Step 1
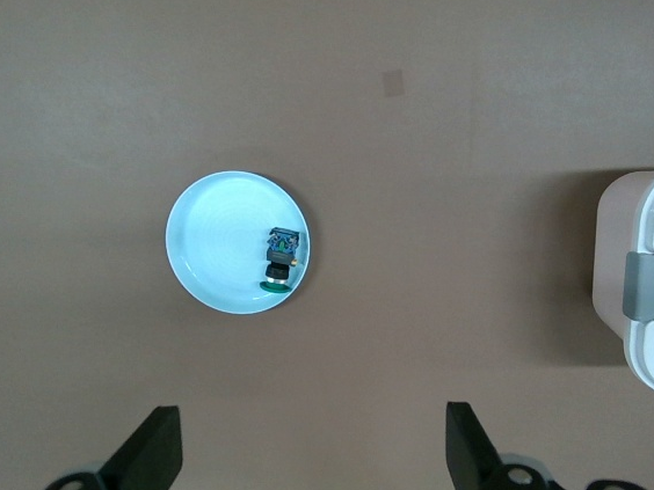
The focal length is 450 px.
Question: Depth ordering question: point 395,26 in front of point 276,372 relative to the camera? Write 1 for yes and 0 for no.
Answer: 1

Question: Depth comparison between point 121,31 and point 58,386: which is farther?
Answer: point 58,386

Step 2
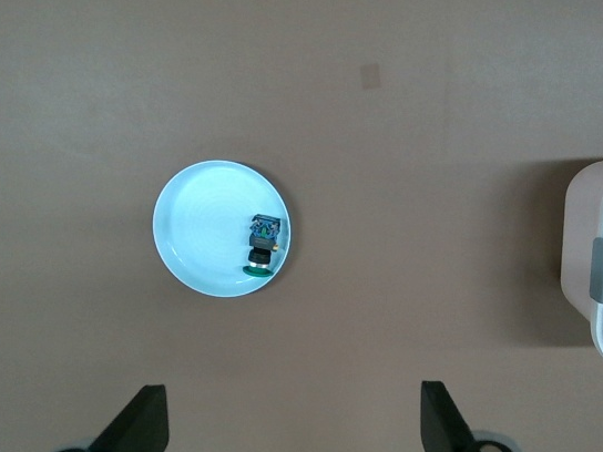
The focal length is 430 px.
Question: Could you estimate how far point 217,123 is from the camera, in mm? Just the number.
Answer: 564

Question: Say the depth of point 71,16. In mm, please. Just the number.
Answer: 558

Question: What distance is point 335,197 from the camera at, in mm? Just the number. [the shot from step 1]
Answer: 564

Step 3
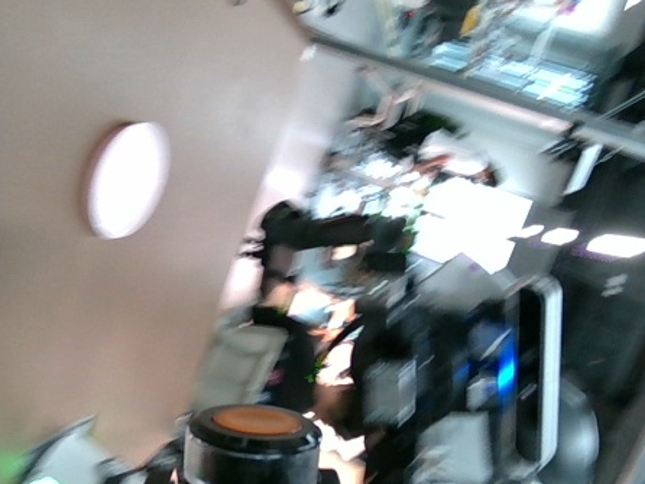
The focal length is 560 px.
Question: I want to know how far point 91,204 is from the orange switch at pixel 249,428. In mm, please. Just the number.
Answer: 756

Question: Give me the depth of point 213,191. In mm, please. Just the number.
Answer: 1265

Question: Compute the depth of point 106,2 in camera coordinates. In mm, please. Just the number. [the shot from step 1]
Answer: 544

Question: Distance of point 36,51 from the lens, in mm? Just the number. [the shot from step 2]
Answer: 572

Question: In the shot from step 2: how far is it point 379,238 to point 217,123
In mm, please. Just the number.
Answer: 260

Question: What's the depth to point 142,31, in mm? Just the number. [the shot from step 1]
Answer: 547

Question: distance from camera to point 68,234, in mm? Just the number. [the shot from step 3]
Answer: 788

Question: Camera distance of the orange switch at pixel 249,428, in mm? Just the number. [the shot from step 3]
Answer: 138

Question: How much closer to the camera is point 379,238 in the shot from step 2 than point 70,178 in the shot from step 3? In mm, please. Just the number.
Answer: 180

